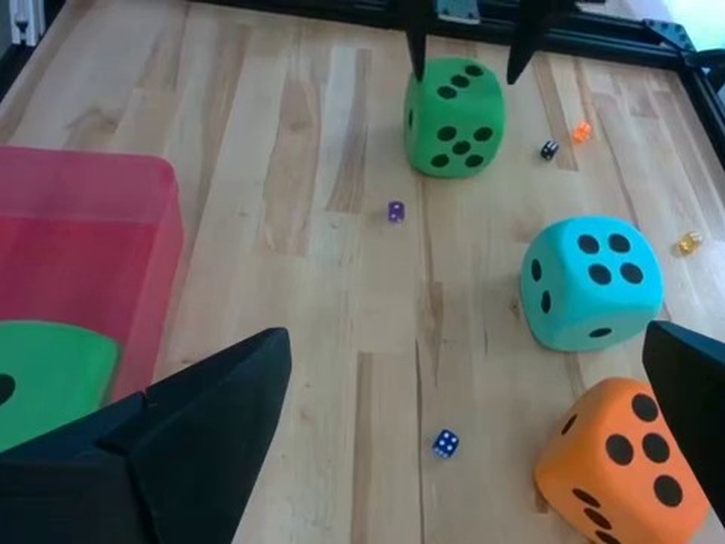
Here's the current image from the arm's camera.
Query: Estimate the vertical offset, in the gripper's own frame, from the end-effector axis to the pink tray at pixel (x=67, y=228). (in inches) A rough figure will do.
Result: 2 down
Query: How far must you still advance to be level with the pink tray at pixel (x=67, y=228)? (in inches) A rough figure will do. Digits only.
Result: 10
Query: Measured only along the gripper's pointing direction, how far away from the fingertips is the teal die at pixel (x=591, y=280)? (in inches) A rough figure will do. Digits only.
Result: 9
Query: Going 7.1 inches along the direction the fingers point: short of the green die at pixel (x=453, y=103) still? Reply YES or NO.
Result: YES
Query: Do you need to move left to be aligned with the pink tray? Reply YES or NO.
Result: YES
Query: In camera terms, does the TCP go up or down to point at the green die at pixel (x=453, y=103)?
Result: up
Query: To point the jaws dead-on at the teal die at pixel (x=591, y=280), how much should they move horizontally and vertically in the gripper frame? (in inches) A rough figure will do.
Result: 4 right / 3 down
